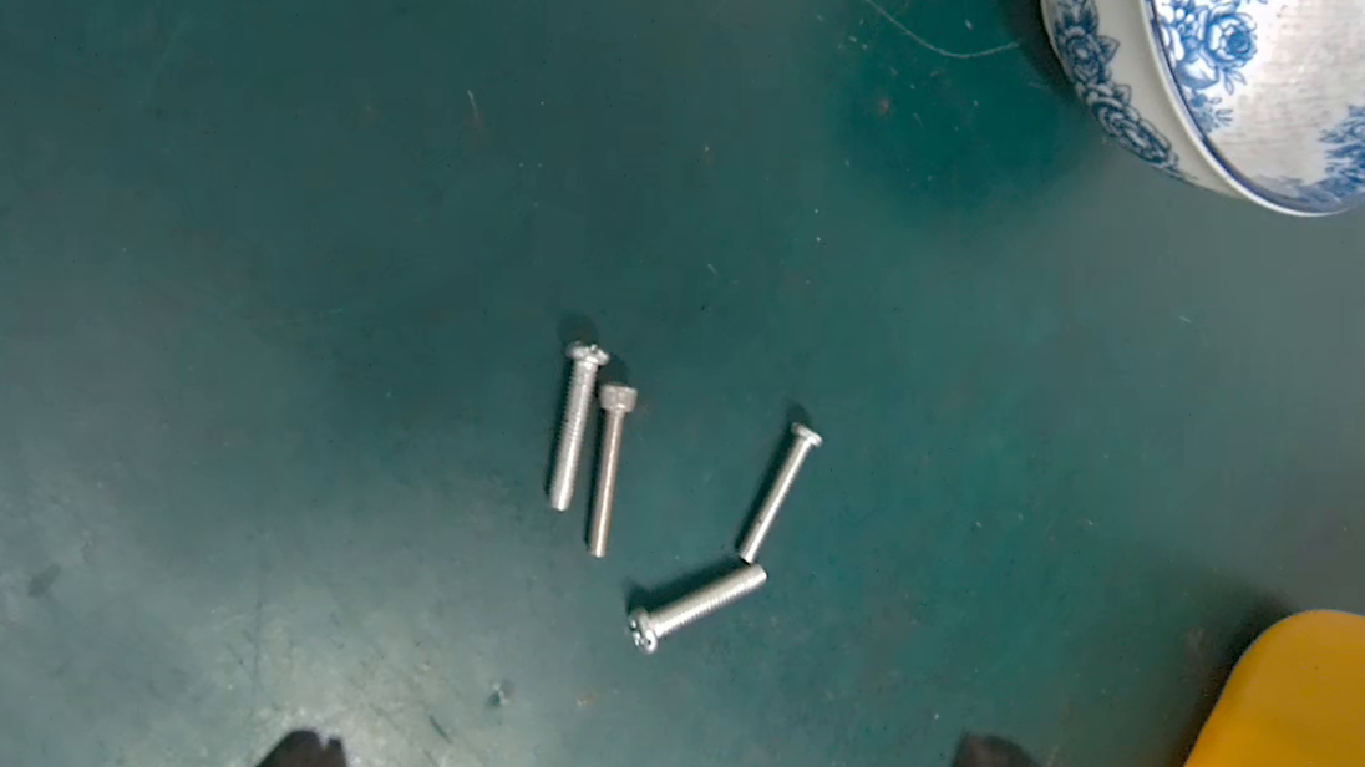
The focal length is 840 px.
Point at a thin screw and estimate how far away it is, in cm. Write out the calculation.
Location: (649, 625)
Opposite edges: (631, 639), (755, 564)
Size in pixels = √((755 − 631)² + (639 − 564)²) = 145 px
True size ≈ 3.3 cm
Distance = focal length × true size / size in pixels = 840 × 3.3 / 145 = 19.1 cm
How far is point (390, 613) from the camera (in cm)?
16.7
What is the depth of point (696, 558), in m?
0.191
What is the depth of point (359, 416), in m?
0.165
